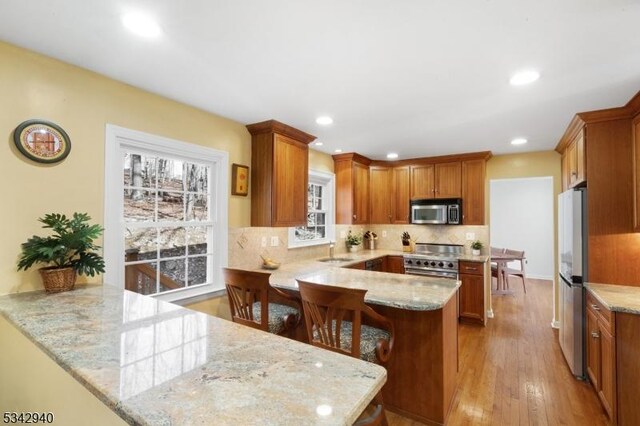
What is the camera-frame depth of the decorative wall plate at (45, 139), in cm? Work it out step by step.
Edges: (12, 141), (71, 141)
Actual size across the line of sight: about 35.3 cm
Size in the image = 71 - 12 = 59 px
Focal length: about 310 px
Distance = focal length * actual size / size in the image = 310 * 35.3 / 59 = 185.5 cm
